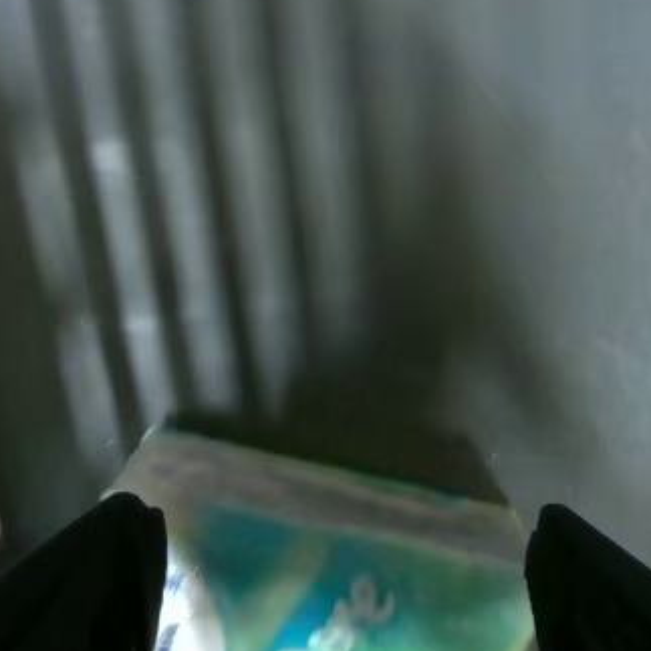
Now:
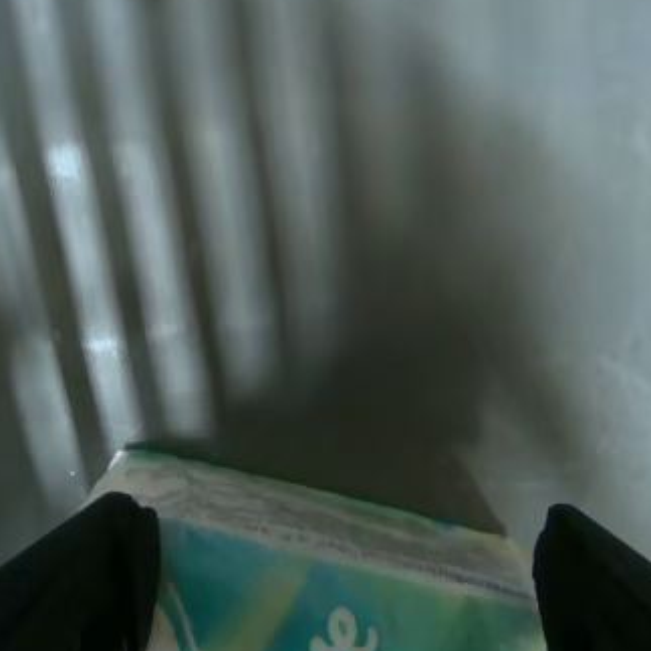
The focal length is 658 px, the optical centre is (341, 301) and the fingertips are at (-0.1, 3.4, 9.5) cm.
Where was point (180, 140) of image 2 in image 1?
[213, 136]
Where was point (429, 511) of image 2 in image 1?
[438, 483]
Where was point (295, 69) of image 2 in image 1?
[319, 71]
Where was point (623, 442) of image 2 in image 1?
[619, 416]
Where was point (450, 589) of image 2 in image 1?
[457, 556]
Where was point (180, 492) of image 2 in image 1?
[205, 474]
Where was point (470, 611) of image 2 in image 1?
[475, 576]
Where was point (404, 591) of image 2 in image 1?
[415, 559]
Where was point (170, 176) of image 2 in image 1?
[204, 171]
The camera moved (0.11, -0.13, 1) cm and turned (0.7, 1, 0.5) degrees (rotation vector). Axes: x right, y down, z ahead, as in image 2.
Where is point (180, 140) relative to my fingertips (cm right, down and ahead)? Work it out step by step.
Same point in image 1: (213, 136)
Lens distortion: small
Corrected for the turn = (213, 136) rotated by (-0.7, -1, -0.5) degrees = (200, 145)
Shift in x = 200 - 180 = 20 px
Pixels from centre = 200 - 341 = -141 px
Depth = (focal length * move right - pixels from centre * move ahead) / shift = (658 * 0.11 - (-141) * 1) / 20 = (72.38 - (-141)) / 20 = 213.38 / 20 = 10.7 cm
Right of the camera = (x - centre x) * depth / focal length = (180 - 341) * 10.7 / 658 = -2.6 cm
Down from the camera = (y - centre y) * depth / focal length = (140 - 301) * 10.7 / 658 = -2.6 cm
From the fingertips = (right, down, depth) - fingertips = (-2.6, -2.6, 10.7) - (-0.1, 3.4, 9.5) = (-2.5, -6.0, 1.2) cm
Would closing now pinch that exact spot? no
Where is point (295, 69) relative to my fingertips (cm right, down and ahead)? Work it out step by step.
Same point in image 1: (319, 71)
Lens distortion: small
Corrected for the turn = (319, 71) rotated by (-0.7, -1, -0.5) degrees = (306, 80)
Shift in x = 306 - 295 = 11 px
Pixels from centre = 306 - 341 = -35 px
Depth = (focal length * move right - pixels from centre * move ahead) / shift = (658 * 0.11 - (-35) * 1) / 11 = (72.38 - (-35)) / 11 = 107.38 / 11 = 9.8 cm
Right of the camera = (x - centre x) * depth / focal length = (295 - 341) * 9.8 / 658 = -0.7 cm
Down from the camera = (y - centre y) * depth / focal length = (69 - 301) * 9.8 / 658 = -3.5 cm
From the fingertips = (right, down, depth) - fingertips = (-0.7, -3.5, 9.8) - (-0.1, 3.4, 9.5) = (-0.6, -6.9, 0.3) cm
Would closing now pinch that exact spot? no
